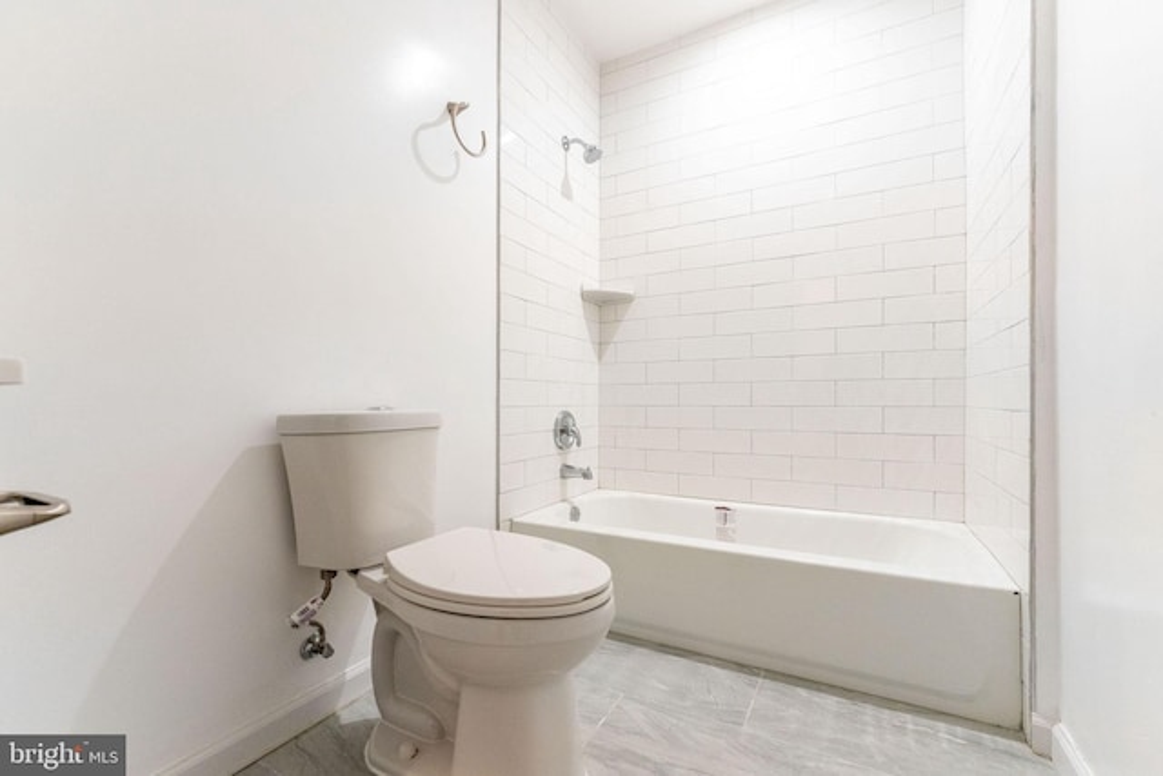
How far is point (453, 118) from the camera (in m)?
1.685
